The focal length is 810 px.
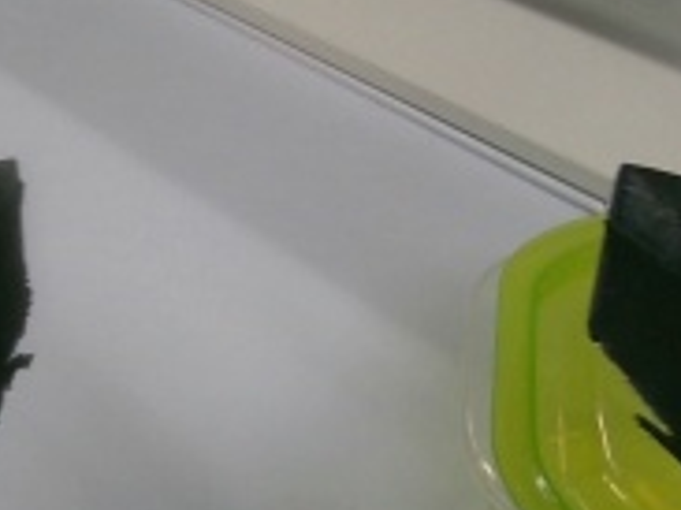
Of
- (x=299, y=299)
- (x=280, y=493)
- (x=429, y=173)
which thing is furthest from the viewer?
(x=429, y=173)

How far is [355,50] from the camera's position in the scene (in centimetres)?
30.2

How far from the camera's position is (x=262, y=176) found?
0.886ft

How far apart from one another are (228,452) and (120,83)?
154 mm

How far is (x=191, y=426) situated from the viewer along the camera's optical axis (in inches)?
8.10

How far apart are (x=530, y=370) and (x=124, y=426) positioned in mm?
102

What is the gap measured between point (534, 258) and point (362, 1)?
0.184 m

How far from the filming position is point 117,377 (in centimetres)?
21.1

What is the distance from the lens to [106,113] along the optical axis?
0.919ft

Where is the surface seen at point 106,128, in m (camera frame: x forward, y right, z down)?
(0.275, -0.083, -0.044)

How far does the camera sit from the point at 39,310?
0.722 ft

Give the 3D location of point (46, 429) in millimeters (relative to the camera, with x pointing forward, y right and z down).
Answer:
(198, -73, 44)

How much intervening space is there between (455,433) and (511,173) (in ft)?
0.350

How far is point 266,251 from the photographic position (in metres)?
0.249

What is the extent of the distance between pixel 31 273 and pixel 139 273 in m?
0.032

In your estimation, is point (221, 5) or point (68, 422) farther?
point (221, 5)

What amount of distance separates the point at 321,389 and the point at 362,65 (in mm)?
134

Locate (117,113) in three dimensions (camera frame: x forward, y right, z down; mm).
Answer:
(281, -80, -51)

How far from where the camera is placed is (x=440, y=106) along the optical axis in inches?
11.47

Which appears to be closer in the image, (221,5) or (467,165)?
(467,165)

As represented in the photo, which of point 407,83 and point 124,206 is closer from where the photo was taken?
point 124,206

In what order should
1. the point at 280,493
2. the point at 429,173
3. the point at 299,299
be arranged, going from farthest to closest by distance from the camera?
the point at 429,173, the point at 299,299, the point at 280,493

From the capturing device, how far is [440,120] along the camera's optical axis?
0.974 ft
